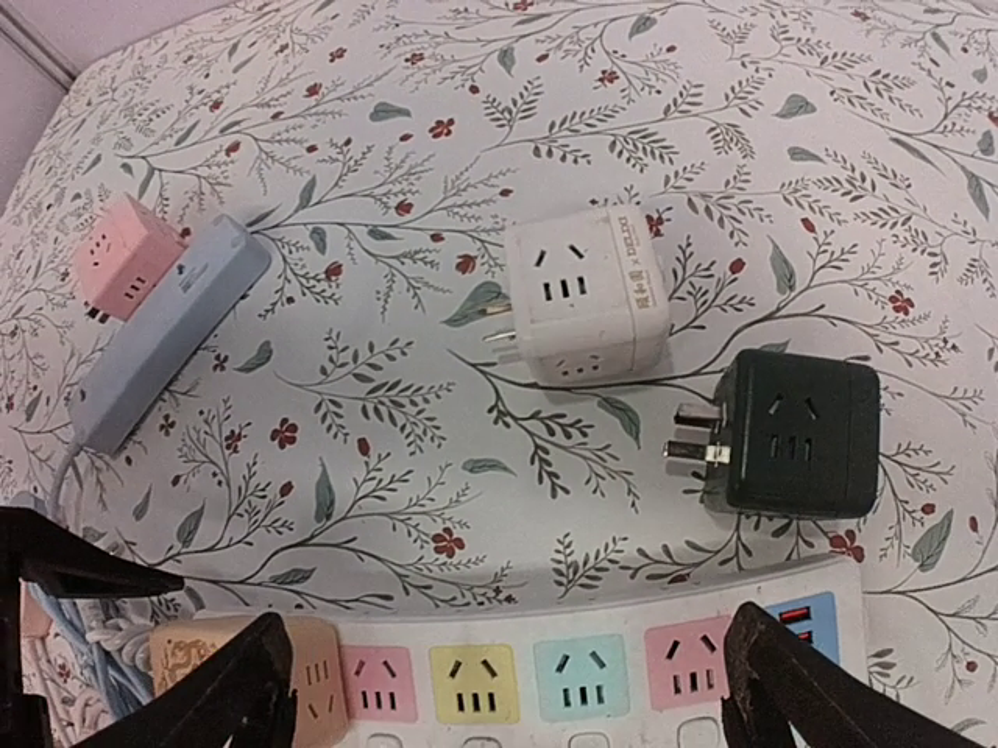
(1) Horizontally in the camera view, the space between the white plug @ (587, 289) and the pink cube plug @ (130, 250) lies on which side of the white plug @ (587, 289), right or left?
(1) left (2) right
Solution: (1)
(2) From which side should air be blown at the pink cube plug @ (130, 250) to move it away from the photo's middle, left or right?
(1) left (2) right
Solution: (2)
